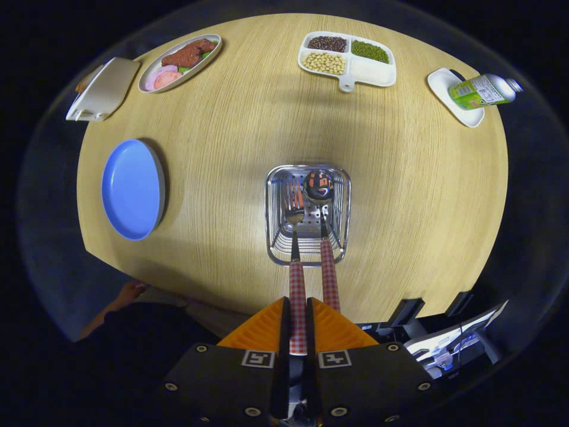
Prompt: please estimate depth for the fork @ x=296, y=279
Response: Its depth is about 0.147m.

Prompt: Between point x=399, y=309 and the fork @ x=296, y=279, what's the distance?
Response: roughly 0.289m

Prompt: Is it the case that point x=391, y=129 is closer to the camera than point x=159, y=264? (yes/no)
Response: yes

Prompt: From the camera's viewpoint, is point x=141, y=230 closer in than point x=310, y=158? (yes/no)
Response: no

